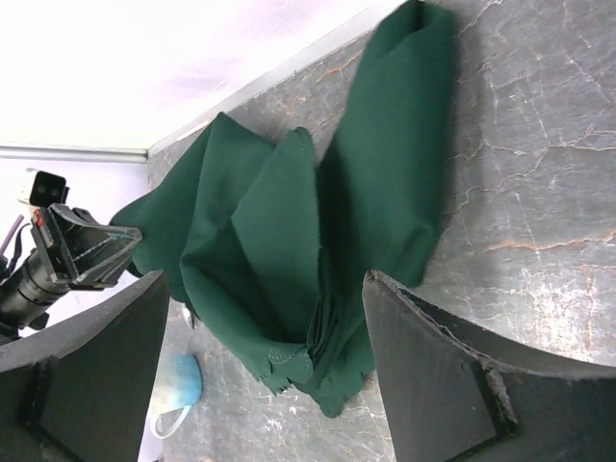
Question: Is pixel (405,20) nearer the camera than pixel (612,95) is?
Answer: Nope

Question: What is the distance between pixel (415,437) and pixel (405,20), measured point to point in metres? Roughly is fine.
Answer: 0.29 metres

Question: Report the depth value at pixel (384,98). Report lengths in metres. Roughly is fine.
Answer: 0.30 metres

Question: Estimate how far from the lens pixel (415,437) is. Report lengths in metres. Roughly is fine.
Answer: 0.10 metres

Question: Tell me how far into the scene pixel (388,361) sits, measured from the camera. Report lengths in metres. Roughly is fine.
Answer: 0.12 metres

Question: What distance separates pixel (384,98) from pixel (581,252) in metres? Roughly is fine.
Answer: 0.15 metres

